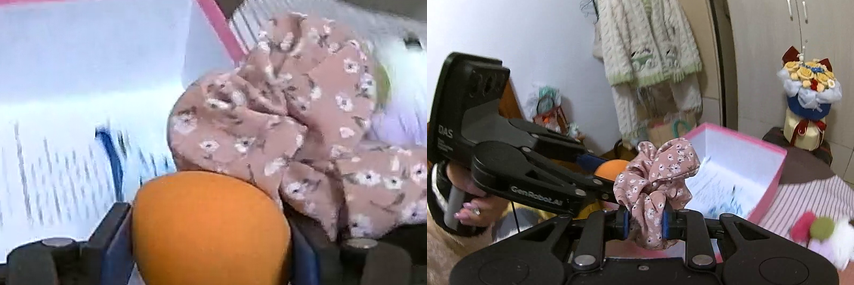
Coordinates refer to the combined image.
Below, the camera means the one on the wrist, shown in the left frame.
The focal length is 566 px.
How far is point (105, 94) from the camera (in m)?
0.46
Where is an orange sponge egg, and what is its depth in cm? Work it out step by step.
Position in the image: (210, 248)
Edges: (133, 245), (290, 258)
Apparent size = sqrt((290 - 133)^2 + (258 - 245)^2) = 158 px
Real size ≈ 3.7 cm
Depth = focal length * real size / apparent size = 566 * 3.7 / 158 = 13.3 cm
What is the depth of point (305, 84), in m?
0.15
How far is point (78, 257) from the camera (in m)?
0.11
